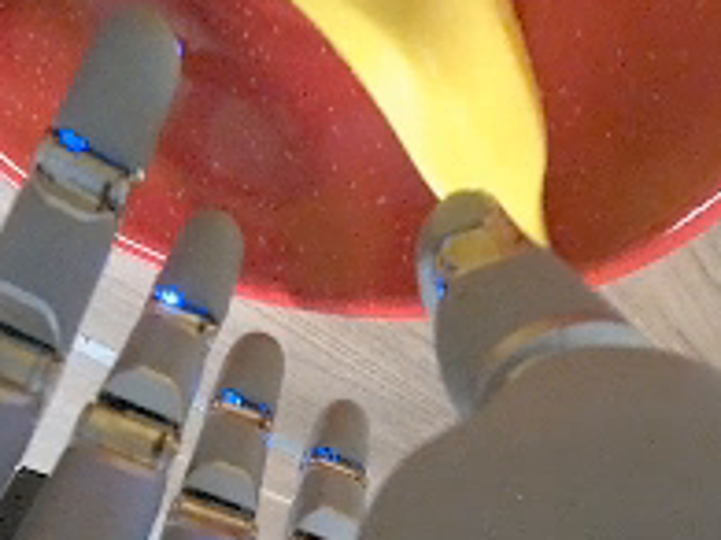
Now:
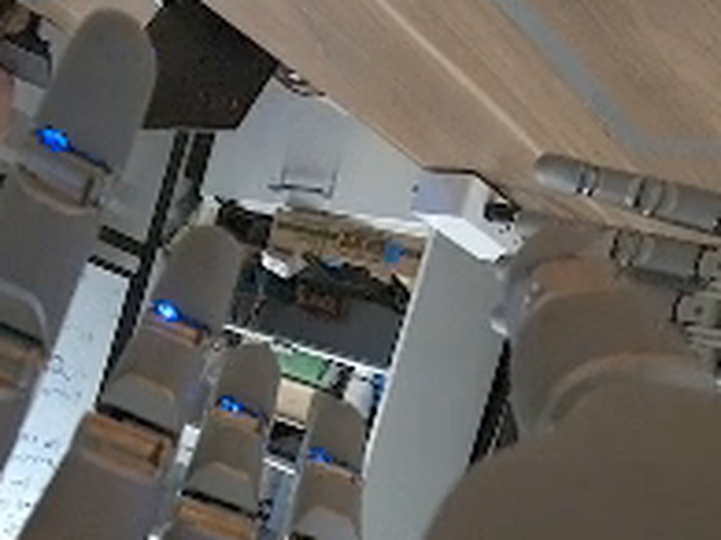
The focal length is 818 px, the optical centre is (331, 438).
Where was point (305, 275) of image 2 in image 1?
out of view
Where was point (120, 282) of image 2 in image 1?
out of view
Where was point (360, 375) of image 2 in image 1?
out of view
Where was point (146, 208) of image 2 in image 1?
out of view
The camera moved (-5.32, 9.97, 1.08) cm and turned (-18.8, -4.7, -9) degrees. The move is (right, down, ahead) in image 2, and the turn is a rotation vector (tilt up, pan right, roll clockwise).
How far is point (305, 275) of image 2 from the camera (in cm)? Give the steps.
Match in image 1: out of view, so can't triangulate
Estimated depth ≈ 235.5 cm
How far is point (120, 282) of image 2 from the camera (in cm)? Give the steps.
Match in image 1: out of view, so can't triangulate
Estimated depth ≈ 226.2 cm
